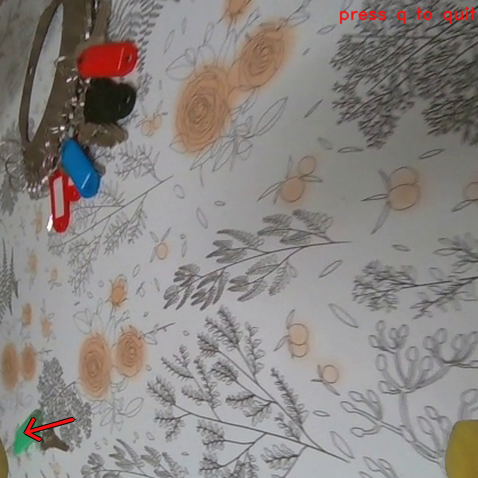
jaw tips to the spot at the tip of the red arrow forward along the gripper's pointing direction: 19 cm
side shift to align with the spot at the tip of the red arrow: left by 15 cm
